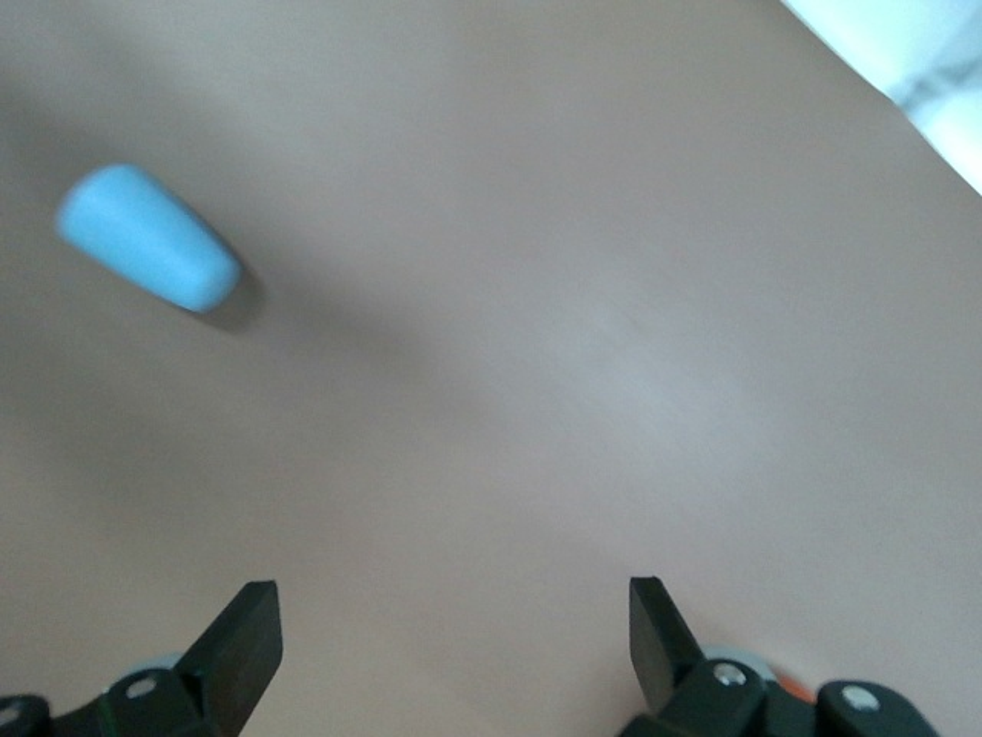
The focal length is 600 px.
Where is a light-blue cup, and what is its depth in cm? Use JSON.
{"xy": [117, 215], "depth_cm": 42.7}
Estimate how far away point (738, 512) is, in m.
0.52
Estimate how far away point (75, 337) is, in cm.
50.8
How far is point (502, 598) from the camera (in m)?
0.53
